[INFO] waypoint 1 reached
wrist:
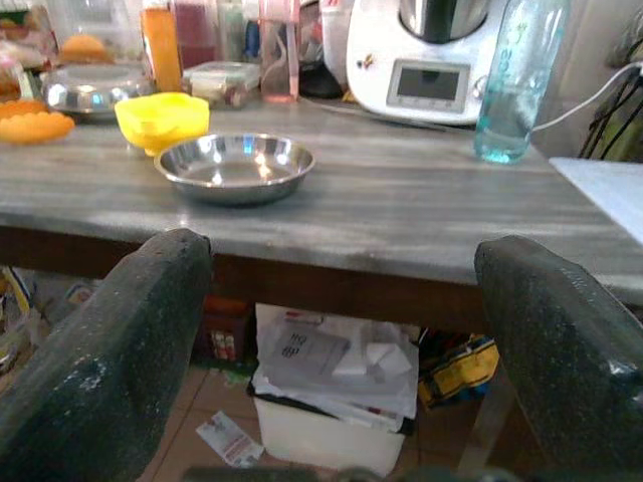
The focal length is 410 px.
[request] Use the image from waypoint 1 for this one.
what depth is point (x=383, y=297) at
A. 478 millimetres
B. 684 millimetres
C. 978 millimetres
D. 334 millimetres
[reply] D
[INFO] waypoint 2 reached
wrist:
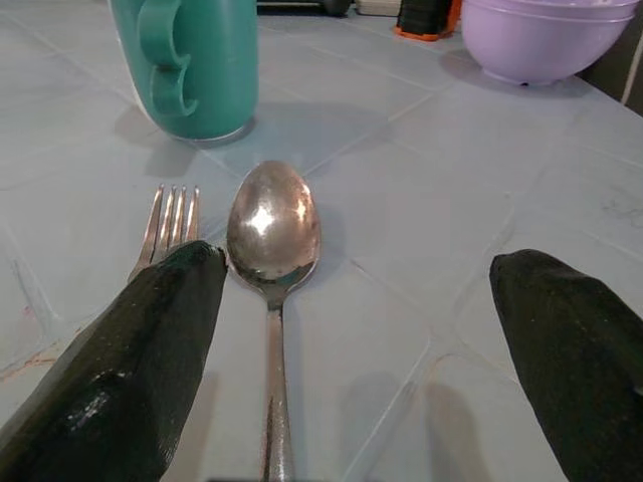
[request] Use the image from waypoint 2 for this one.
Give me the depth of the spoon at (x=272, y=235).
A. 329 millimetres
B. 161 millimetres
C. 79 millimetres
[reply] B
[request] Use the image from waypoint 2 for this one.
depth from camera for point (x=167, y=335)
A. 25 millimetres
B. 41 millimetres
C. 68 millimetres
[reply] C
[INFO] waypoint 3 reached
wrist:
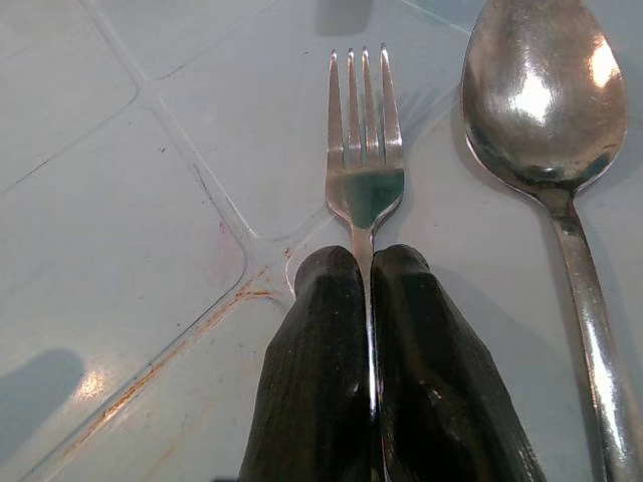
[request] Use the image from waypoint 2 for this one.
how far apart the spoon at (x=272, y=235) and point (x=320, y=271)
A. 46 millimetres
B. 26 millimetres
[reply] B
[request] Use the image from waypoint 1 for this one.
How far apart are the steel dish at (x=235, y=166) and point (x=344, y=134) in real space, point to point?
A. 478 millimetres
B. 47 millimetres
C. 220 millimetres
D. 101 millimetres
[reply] C
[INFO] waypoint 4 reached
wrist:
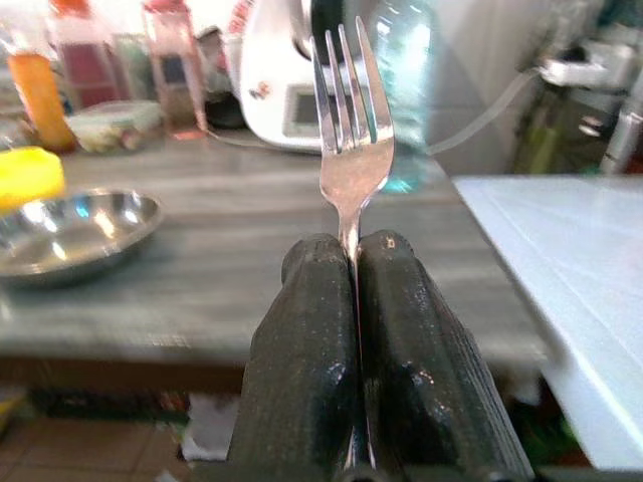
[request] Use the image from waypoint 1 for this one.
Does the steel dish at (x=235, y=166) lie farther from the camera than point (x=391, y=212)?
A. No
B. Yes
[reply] B
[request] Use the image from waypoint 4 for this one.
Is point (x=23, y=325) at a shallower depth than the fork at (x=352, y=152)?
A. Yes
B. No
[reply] B
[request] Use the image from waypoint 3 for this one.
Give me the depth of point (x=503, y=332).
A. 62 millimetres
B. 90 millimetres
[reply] B
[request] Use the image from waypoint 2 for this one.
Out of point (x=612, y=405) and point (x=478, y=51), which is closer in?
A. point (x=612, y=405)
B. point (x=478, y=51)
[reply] A
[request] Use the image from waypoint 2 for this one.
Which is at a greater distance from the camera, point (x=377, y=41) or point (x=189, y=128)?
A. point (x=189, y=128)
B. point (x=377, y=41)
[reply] B
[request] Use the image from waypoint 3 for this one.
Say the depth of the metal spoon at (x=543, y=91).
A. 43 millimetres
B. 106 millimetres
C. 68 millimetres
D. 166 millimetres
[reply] B
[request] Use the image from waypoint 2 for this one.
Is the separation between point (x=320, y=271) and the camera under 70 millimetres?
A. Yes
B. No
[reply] B
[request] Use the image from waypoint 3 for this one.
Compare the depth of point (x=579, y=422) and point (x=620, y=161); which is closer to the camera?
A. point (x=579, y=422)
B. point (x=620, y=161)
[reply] A
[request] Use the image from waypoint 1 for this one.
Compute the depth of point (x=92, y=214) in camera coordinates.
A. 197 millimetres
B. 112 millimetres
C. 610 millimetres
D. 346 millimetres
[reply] D
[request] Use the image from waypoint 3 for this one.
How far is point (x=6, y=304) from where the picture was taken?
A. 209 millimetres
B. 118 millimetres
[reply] B
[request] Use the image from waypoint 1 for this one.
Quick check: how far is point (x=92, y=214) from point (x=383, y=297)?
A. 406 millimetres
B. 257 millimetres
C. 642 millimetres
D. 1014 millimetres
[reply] B
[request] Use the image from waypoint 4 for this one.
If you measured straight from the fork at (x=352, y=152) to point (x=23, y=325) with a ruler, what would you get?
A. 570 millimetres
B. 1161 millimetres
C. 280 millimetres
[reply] C
